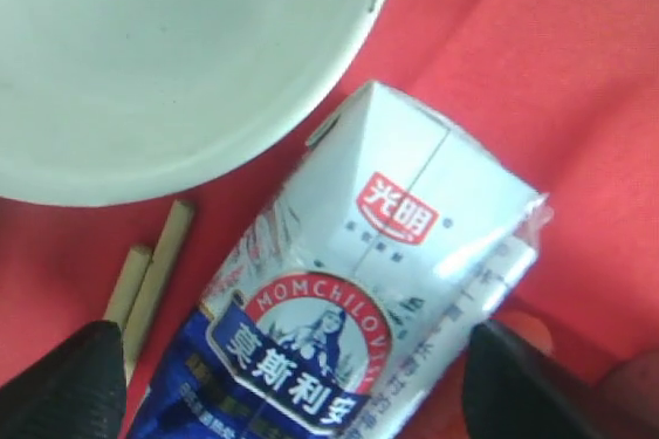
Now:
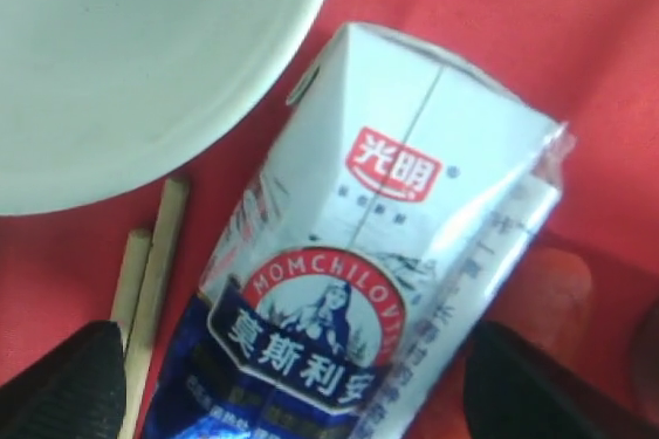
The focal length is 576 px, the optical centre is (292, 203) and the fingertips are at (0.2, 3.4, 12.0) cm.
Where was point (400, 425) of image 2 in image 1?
out of view
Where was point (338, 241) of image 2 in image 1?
[340, 271]
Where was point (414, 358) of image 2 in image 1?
[394, 389]
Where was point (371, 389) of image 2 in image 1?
[351, 414]
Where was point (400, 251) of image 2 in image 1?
[394, 287]
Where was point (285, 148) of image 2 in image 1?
[301, 181]
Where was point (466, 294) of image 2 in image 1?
[446, 335]
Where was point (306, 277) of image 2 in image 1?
[307, 299]
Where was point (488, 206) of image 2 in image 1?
[473, 259]
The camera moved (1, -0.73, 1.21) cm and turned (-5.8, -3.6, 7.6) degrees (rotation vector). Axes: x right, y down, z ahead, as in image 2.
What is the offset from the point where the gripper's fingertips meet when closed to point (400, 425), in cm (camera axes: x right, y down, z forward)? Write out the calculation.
In image 1: out of view, so can't triangulate
Estimated depth ~ 11.7 cm
Right of the camera = (x - centre x) * depth / focal length = (400 - 292) * 11.7 / 576 = 2.2 cm
Down from the camera = (y - centre y) * depth / focal length = (425 - 203) * 11.7 / 576 = 4.5 cm
From the fingertips = (right, down, depth) - fingertips = (2.2, 4.5, 11.7) - (0.2, 3.4, 12.0) = (2.0, 1.1, -0.3) cm
Between the fingers? maybe
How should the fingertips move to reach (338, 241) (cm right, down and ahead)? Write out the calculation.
In image 1: (340, 271)
Lens distortion: small
Corrected for the turn = (340, 271) rotated by (5.8, 3.6, -7.6) degrees = (381, 203)
Parallax in x = 381 - 338 = 43 px
Pixels from centre = 381 - 292 = 89 px
Depth = (focal length * move right - pixels from centre * move ahead) / parallax = (576 * 1 - 89 * 1.21) / 43 = (576 - 107.69) / 43 = 468.31 / 43 = 10.9 cm
Right of the camera = (x - centre x) * depth / focal length = (338 - 292) * 10.9 / 576 = 0.9 cm
Down from the camera = (y - centre y) * depth / focal length = (241 - 203) * 10.9 / 576 = 0.7 cm
From the fingertips = (right, down, depth) - fingertips = (0.9, 0.7, 10.9) - (0.2, 3.4, 12.0) = (0.7, -2.7, -1.1) cm
Between the fingers? no
